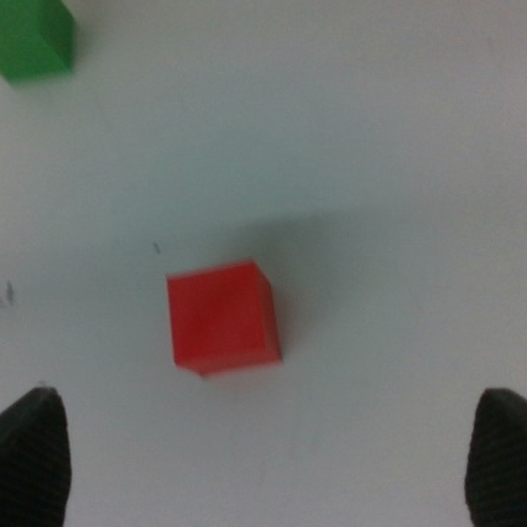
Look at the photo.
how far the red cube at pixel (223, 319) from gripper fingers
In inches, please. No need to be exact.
Roughly 9 inches
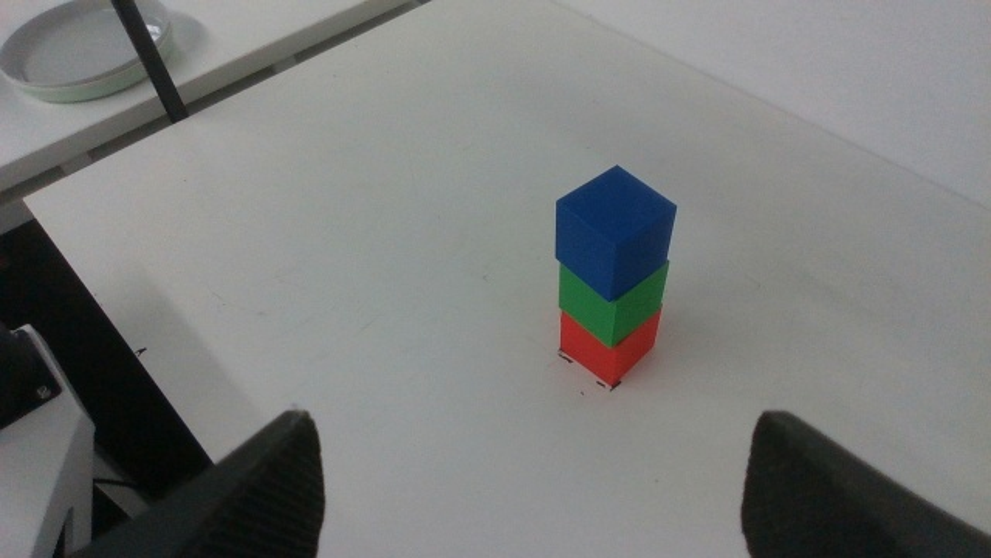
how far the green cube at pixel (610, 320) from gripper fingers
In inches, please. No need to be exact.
Roughly 13 inches
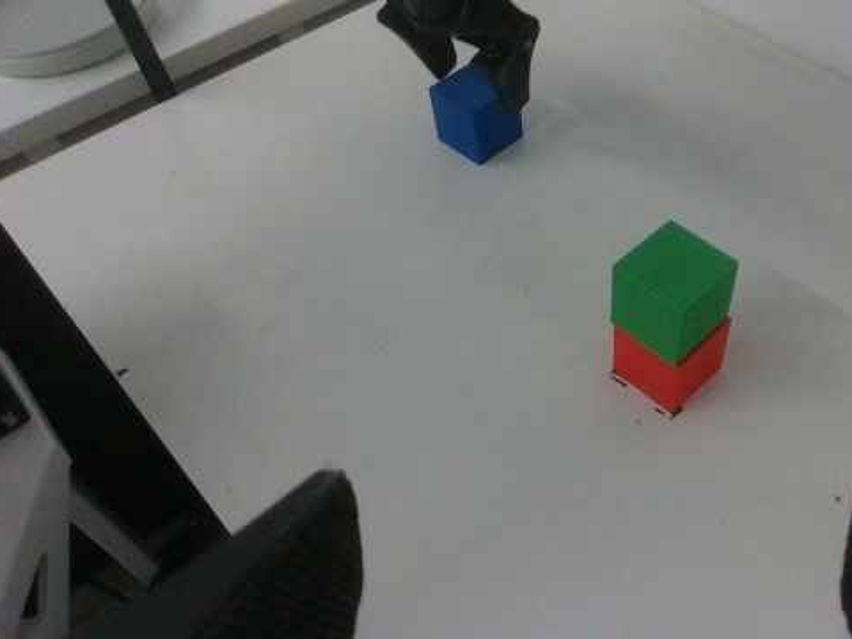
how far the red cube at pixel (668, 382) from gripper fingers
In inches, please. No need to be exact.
Roughly 14 inches
